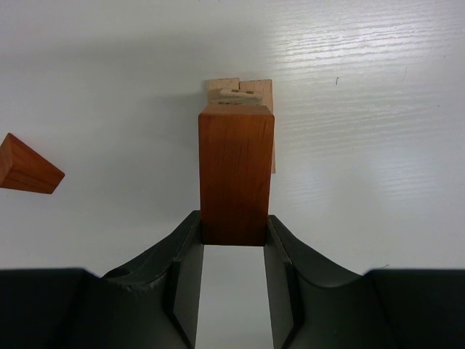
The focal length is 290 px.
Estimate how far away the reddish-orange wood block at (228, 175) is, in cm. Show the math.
Actual span ≈ 2.8 cm
Edges: (200, 175), (270, 175)
Span in pixels = 270 - 200 = 70 px
Depth = focal length × actual span / span in pixels = 290 × 2.8 / 70 = 11.6 cm
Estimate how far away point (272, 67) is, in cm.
22.1
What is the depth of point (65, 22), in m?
0.217
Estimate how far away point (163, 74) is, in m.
0.227
